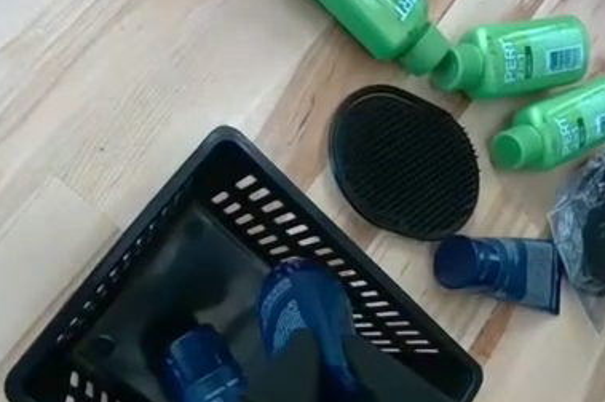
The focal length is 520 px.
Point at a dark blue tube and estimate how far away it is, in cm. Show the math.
Location: (498, 270)
Opposite edges: (495, 297), (498, 238)
Apparent size = √((498 − 495)² + (297 − 238)²) = 59 px
Physical size ≈ 3.3 cm
Depth = focal length × physical size ÷ apparent size = 520 × 3.3 ÷ 59 = 29.1 cm
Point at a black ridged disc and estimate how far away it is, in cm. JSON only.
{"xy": [406, 163], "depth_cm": 26.8}
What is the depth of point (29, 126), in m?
0.200
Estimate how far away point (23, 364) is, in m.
0.152
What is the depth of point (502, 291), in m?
0.284
